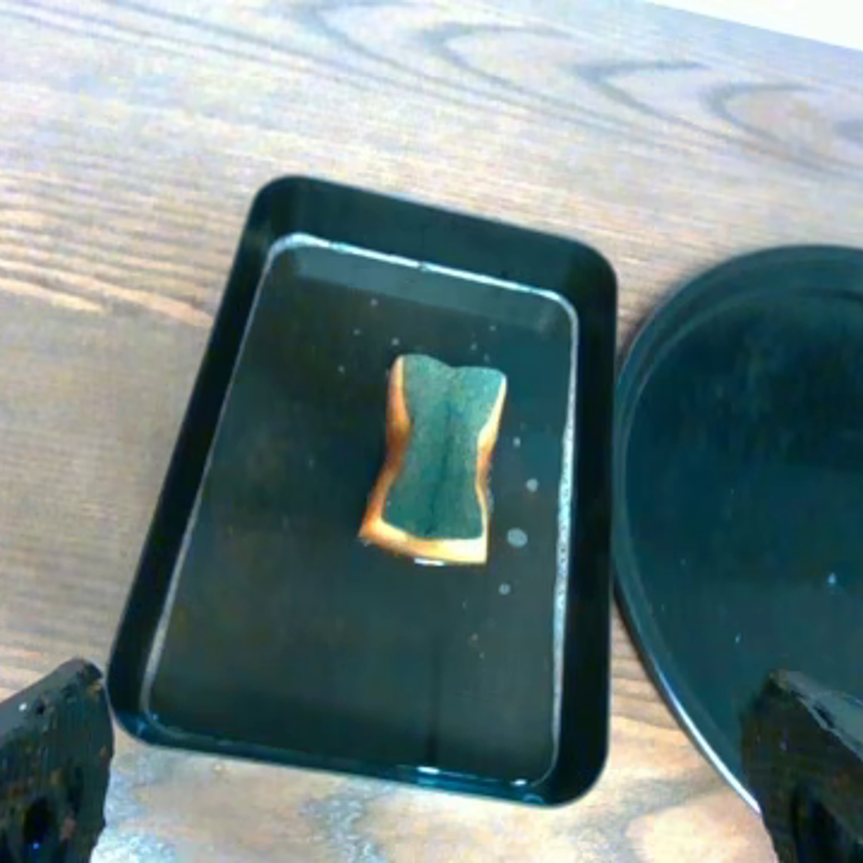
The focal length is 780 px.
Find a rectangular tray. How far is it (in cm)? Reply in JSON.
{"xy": [320, 655], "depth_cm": 32.4}
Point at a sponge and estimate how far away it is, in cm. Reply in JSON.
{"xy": [427, 511], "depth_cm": 33.2}
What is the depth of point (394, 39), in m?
0.507
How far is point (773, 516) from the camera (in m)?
0.395
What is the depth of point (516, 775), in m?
0.317
